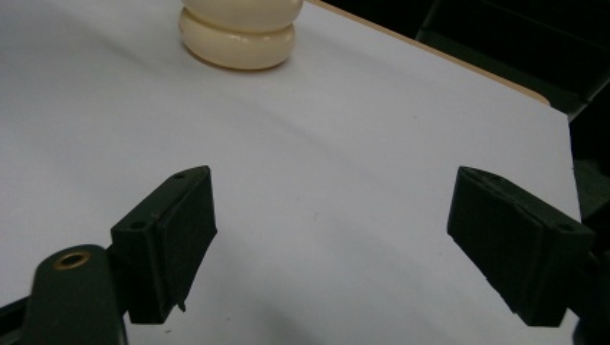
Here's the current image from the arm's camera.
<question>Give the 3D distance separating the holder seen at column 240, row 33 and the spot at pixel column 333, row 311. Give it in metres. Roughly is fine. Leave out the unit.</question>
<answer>0.21</answer>
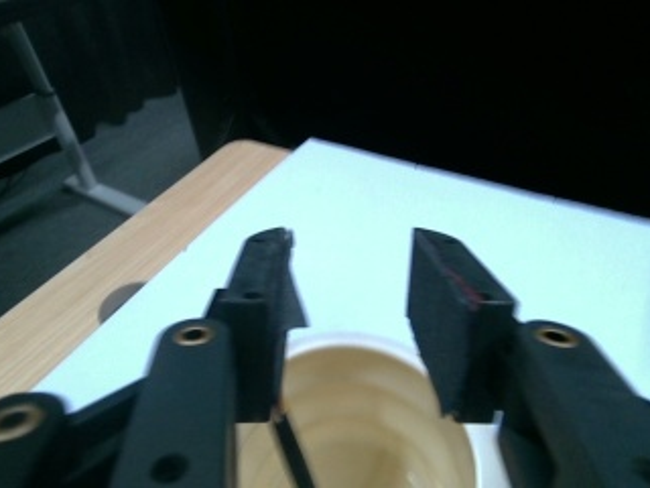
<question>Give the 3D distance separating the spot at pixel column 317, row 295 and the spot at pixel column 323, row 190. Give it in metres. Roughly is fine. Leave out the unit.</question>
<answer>0.13</answer>
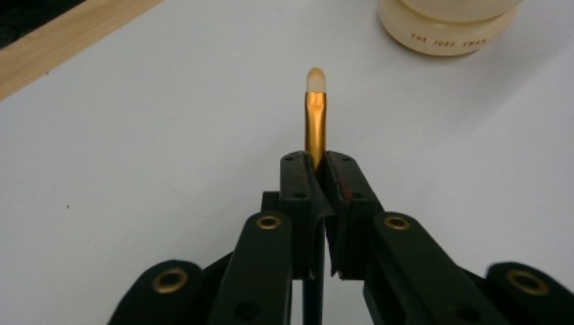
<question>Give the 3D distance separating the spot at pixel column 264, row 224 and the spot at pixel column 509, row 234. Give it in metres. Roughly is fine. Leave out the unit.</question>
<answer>0.18</answer>
